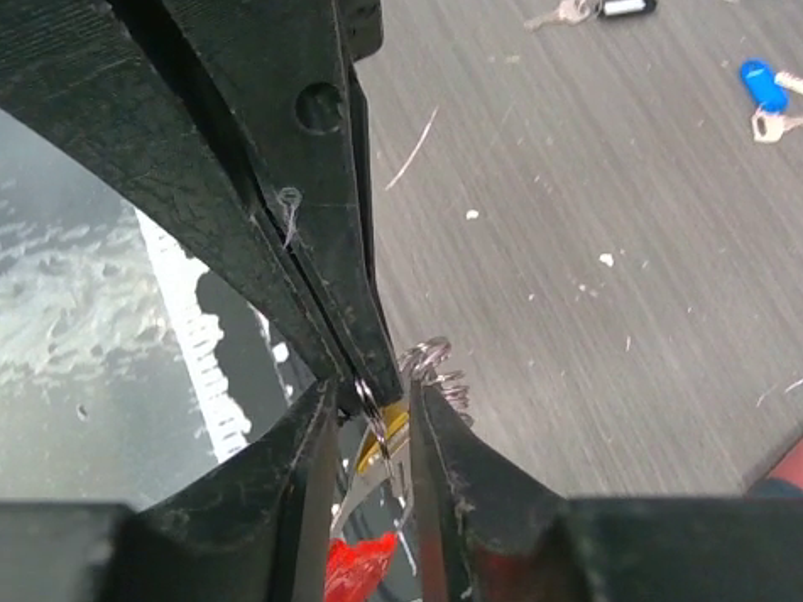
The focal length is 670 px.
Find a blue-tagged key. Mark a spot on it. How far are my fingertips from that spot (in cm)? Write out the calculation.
Where the fingertips would meet: at (371, 395), depth ≈ 14.9 cm
Blue-tagged key: at (756, 75), depth ≈ 50.3 cm
Forward = object depth - fingertip depth = 50.3 - 14.9 = 35.4 cm
Right of the fingertips ≈ 28.9 cm
Down from the fingertips ≈ -20.1 cm
Distance = √(forward² + right² + down²) = √(35.4² + 28.9² + (-20.1)²) = 49.9 cm
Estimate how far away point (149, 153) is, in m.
0.098
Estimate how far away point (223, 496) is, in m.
0.082
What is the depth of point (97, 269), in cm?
55.4
